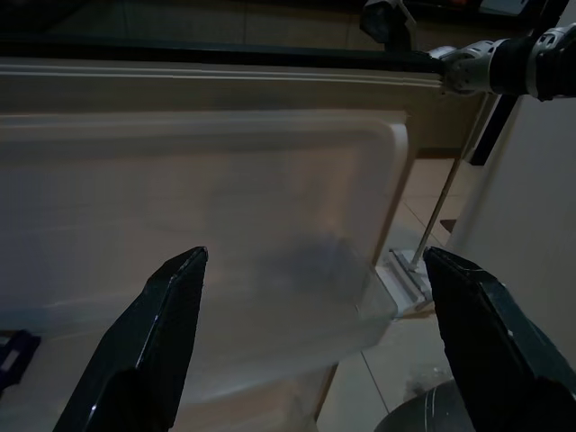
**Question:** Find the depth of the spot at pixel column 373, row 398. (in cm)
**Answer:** 93.0 cm, roughly.

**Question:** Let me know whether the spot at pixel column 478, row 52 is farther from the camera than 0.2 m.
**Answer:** Yes

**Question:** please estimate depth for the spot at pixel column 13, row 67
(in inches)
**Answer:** Maybe 8.9 in.

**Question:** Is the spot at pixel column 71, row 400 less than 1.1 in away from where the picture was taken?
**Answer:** No

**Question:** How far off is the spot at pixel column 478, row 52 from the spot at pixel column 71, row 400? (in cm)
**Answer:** Estimated: 46.2 cm.

